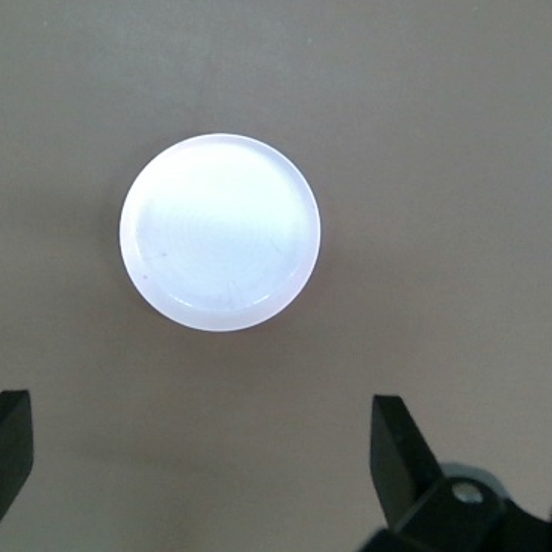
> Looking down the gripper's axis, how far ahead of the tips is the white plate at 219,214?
38.5 centimeters.
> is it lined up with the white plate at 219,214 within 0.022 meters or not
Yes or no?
Yes.
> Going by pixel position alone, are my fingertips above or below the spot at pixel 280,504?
Above.
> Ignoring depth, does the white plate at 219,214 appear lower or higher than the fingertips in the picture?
Higher.
